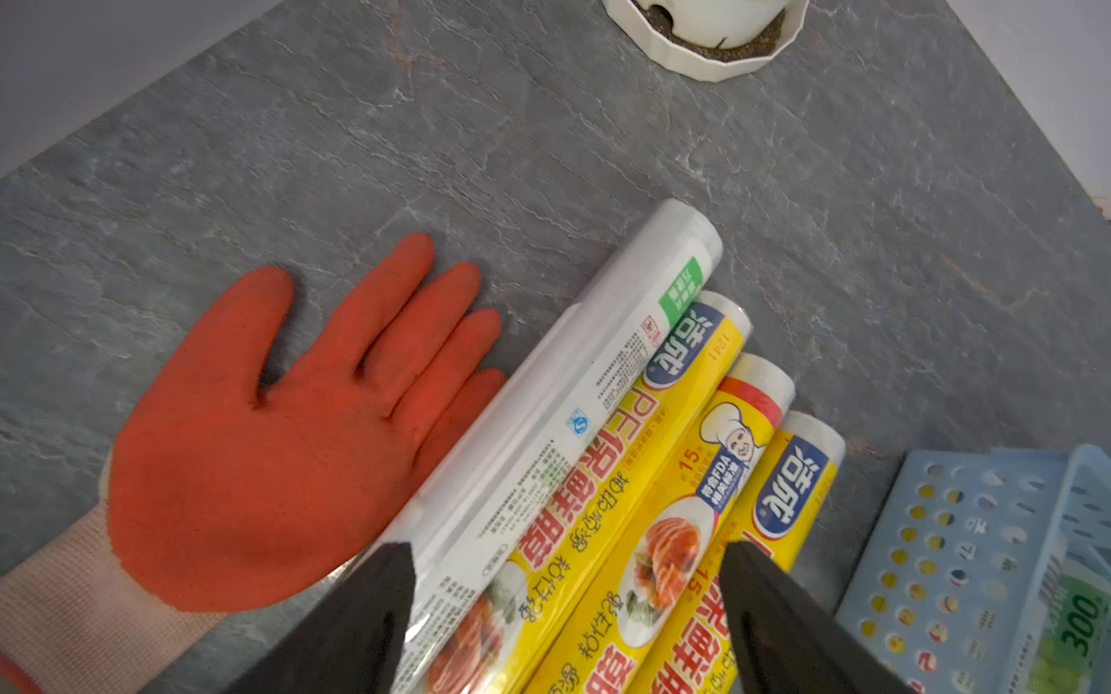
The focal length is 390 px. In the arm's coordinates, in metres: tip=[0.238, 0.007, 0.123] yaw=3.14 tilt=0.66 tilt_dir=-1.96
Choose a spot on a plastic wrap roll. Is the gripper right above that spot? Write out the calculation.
Plastic wrap roll: pixel (488, 490)
Spot straight below the gripper: (510, 493)
Error right in the picture ≈ -0.009 m
Error up in the picture ≈ 0.002 m
Picture right, in the arm's axes = (cos(yaw), sin(yaw)) = (cos(3.14), sin(3.14)) = (-1.000, 0.002)
Picture up, in the arm's axes = (-sin(yaw), cos(yaw)) = (-0.002, -1.000)
Move = error right * picture right + error up * picture up = -0.009 * (-1.000, 0.002) + 0.002 * (-0.002, -1.000) = (0.009, -0.002) m
Target = tip + move = (0.238, 0.007) + (0.009, -0.002) = (0.247, 0.005) m
Distance to move = sqrt(0.009^2 + (-0.002)^2) = 0.009 m
Lined up (within 0.02 m)? 0.009 < 0.02, so yes
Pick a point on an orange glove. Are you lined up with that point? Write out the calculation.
Orange glove: pixel (256, 485)
Spot straight below the gripper: (510, 493)
Error right in the picture ≈ -0.106 m
Error up in the picture ≈ 0.002 m
Picture right, in the arm's axes = (cos(yaw), sin(yaw)) = (cos(3.14), sin(3.14)) = (-1.000, 0.002)
Picture up, in the arm's axes = (-sin(yaw), cos(yaw)) = (-0.002, -1.000)
Move = error right * picture right + error up * picture up = -0.106 * (-1.000, 0.002) + 0.002 * (-0.002, -1.000) = (0.106, -0.002) m
Target = tip + move = (0.238, 0.007) + (0.106, -0.002) = (0.344, 0.005) m
Distance to move = sqrt(0.106^2 + (-0.002)^2) = 0.106 m
Lined up (within 0.02 m)? 0.106 >= 0.02, so no
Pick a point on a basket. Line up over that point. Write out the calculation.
Basket: pixel (939, 605)
Spot straight below the gripper: (510, 493)
Error right in the picture ≈ 0.231 m
Error up in the picture ≈ -0.068 m
Picture right, in the arm's axes = (cos(yaw), sin(yaw)) = (cos(3.14), sin(3.14)) = (-1.000, 0.002)
Picture up, in the arm's axes = (-sin(yaw), cos(yaw)) = (-0.002, -1.000)
Move = error right * picture right + error up * picture up = 0.231 * (-1.000, 0.002) + (-0.068) * (-0.002, -1.000) = (-0.231, 0.068) m
Target = tip + move = (0.238, 0.007) + (-0.231, 0.068) = (0.007, 0.075) m
Distance to move = sqrt((-0.231)^2 + 0.068^2) = 0.241 m
Lined up before the move (within 0.02 m)? 0.241 >= 0.02, so no
